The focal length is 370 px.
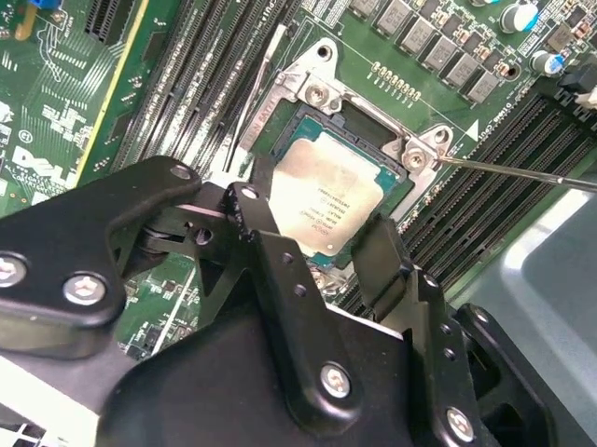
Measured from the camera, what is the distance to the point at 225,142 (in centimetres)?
14.7

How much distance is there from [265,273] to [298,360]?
0.073ft

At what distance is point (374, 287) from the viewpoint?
132mm

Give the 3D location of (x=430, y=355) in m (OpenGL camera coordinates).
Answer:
(0.029, -0.029, -0.081)

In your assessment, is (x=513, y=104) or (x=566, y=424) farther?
(x=513, y=104)

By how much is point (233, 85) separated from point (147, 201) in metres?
0.07

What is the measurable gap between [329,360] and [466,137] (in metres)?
0.12

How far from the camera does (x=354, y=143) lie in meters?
0.14

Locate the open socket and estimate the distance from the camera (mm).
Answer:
(317, 94), 137 mm

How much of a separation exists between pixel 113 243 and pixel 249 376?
0.04 metres

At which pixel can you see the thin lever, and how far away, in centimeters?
(522, 174), 10.9 centimeters

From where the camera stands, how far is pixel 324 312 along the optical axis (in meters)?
0.07

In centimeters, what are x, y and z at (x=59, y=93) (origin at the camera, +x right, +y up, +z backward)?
(-9.0, 4.9, -13.8)

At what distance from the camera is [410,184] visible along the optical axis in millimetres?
157

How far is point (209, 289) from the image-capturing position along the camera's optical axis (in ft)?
0.34

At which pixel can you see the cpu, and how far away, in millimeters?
(328,191), 150 millimeters

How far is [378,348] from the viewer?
0.08 metres

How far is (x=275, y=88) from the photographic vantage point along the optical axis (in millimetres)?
137

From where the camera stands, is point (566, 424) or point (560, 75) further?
point (560, 75)
